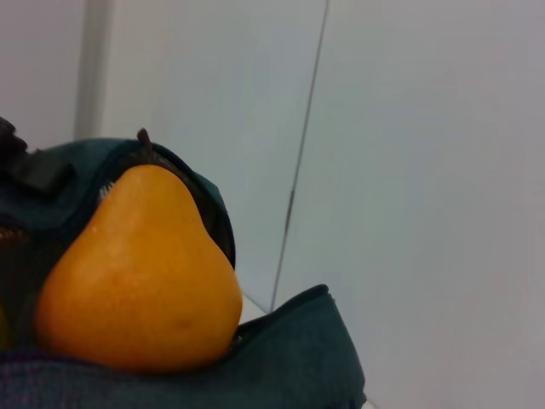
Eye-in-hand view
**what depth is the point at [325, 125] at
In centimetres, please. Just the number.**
49.5

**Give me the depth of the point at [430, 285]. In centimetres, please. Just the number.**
40.6

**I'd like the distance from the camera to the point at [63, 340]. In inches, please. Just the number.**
6.0

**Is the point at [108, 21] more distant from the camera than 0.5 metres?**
yes

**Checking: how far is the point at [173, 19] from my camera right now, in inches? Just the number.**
30.3

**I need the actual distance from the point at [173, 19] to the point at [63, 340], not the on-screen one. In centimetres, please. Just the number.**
70.1

